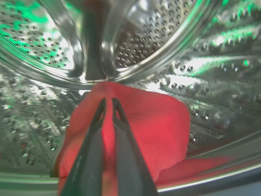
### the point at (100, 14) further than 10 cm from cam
Yes.

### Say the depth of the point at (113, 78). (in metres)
Roughly 0.395 m.

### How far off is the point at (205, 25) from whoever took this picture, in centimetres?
The camera is 31.1 cm from the point at (205, 25).

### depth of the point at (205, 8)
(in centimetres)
29.6 cm, roughly.

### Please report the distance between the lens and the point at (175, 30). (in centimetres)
Somewhere near 32.8 cm.

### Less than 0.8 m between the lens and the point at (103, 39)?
Yes.

